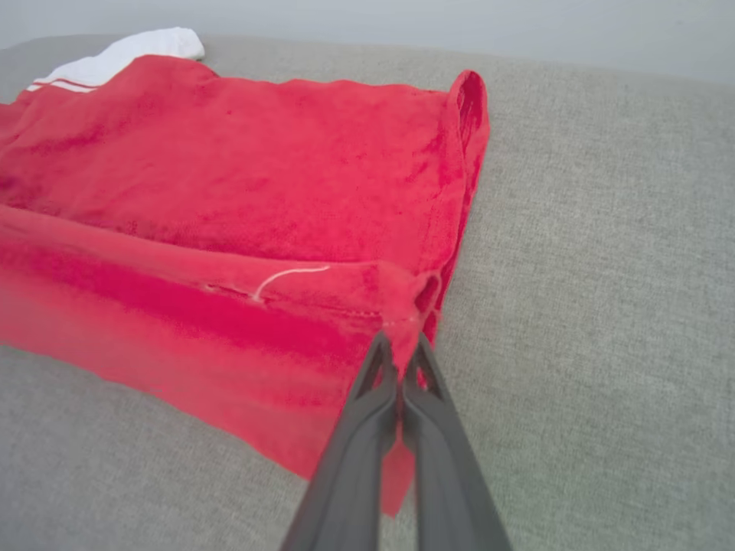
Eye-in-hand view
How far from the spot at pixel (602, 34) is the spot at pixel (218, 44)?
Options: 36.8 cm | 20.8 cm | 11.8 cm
36.8 cm
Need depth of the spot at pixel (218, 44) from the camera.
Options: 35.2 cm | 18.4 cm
35.2 cm
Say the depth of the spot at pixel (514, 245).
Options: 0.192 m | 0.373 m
0.192 m
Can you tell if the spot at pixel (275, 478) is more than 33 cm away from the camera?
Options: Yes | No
No
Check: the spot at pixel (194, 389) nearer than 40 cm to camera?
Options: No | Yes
Yes
